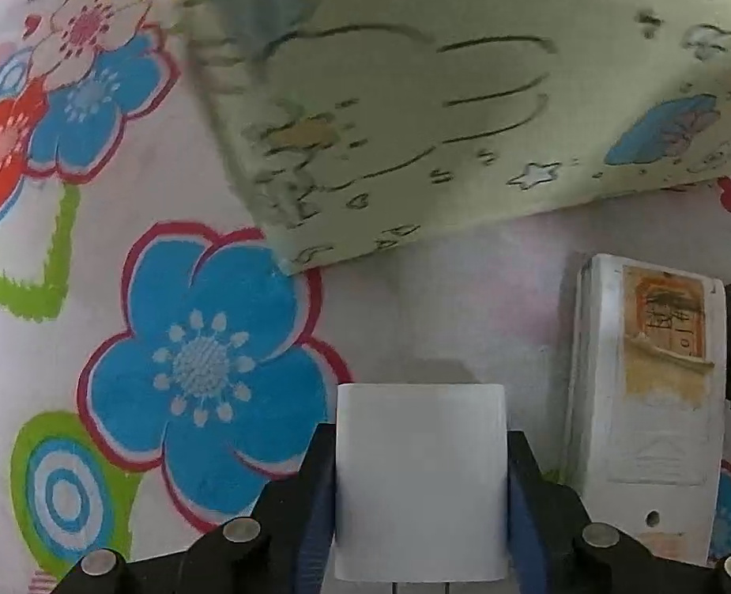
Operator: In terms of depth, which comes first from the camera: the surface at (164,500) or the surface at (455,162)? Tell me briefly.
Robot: Closer: the surface at (455,162)
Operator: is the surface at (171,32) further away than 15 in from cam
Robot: No
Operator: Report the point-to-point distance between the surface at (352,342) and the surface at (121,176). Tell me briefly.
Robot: Just about 4.0 in.
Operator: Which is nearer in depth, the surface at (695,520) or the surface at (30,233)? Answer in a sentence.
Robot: It's the surface at (695,520).
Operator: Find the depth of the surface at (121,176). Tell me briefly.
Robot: Roughly 6.0 in.
